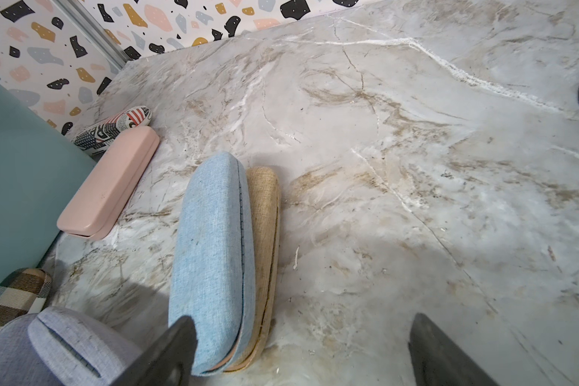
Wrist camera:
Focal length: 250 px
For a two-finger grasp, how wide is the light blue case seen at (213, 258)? 61 millimetres
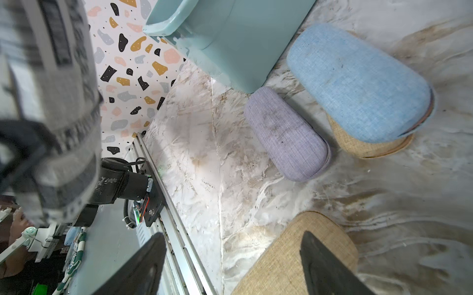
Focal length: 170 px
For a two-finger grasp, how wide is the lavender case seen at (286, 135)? 59 millimetres
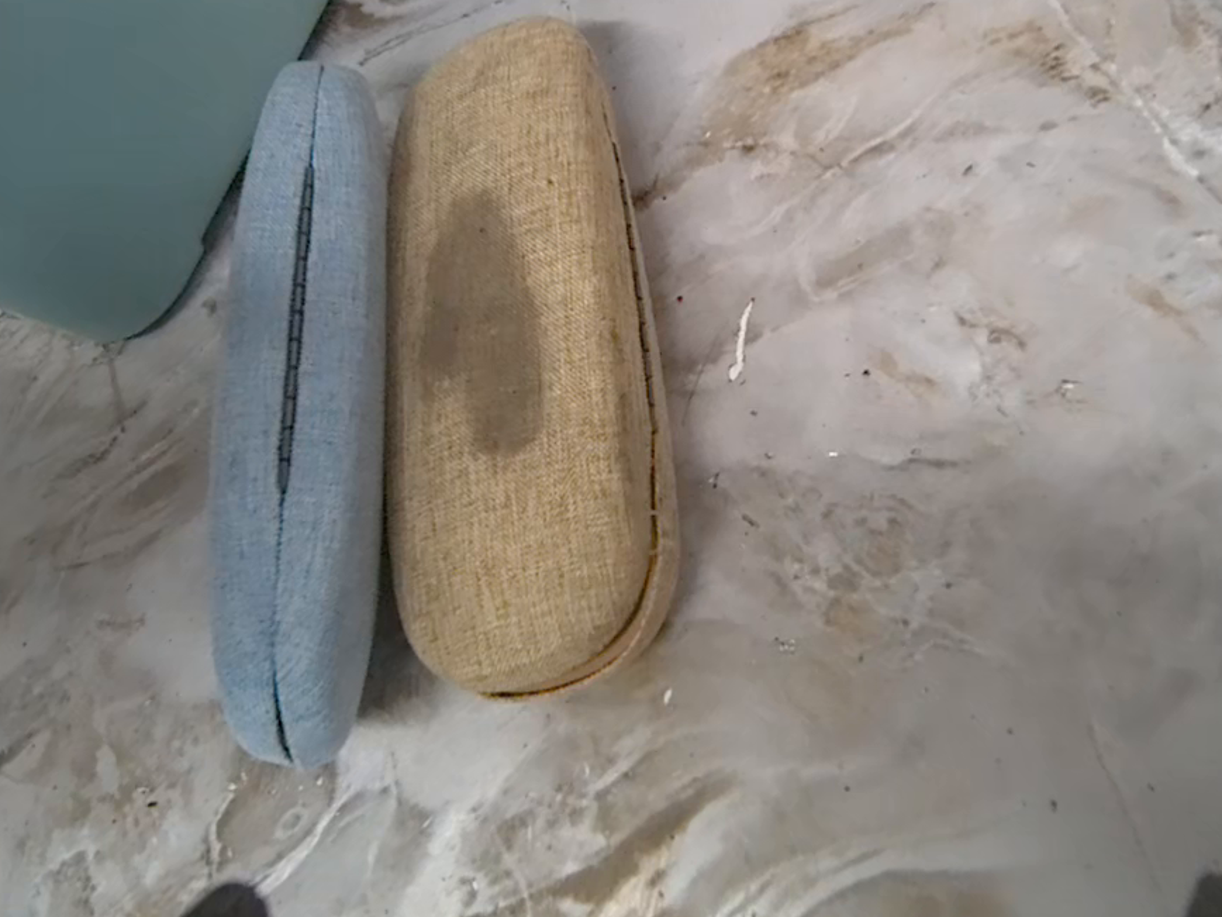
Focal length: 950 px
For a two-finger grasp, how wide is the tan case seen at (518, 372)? 62 millimetres
